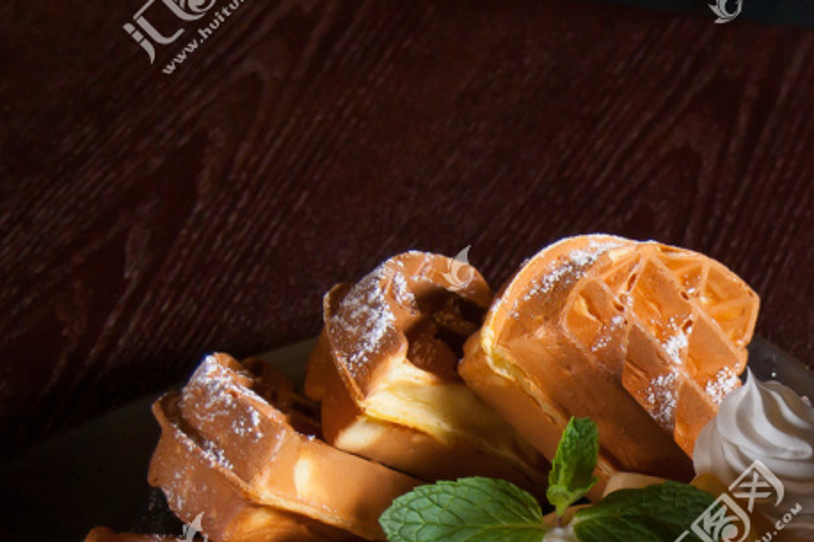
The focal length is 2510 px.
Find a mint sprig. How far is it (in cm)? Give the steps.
Location: (521, 521)
Endpoints: (379, 525), (710, 503)
Apparent size = √((710 − 379)² + (525 − 503)²) = 332 px
True size ≈ 7.2 cm
Distance from the camera = focal length × true size / apparent size = 2510 × 7.2 / 332 = 54.4 cm
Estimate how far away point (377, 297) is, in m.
0.578
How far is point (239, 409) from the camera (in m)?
0.562
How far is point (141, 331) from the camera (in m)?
0.677
